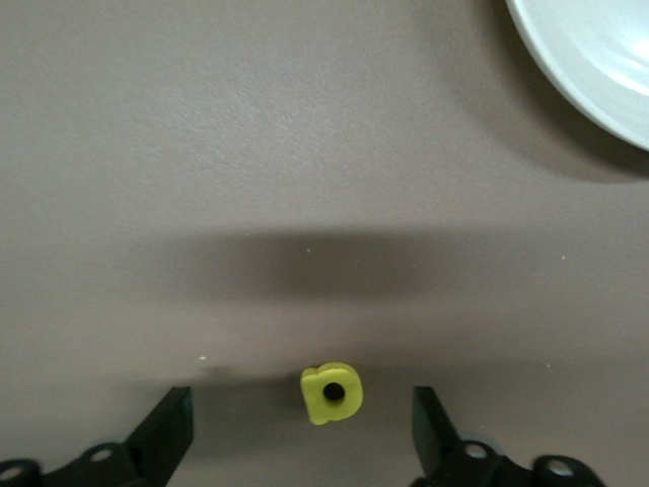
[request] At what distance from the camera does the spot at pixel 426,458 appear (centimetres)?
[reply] 12.7 cm, roughly.
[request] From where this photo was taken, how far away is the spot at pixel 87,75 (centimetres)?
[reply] Looks like 15.3 cm.
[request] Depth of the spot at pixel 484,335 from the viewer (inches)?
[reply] I'd estimate 7.0 in.
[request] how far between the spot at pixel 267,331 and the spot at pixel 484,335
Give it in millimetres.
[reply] About 98 mm.
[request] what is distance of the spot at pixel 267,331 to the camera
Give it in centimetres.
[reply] It's about 17.1 cm away.
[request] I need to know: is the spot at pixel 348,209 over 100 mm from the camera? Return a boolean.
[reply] True
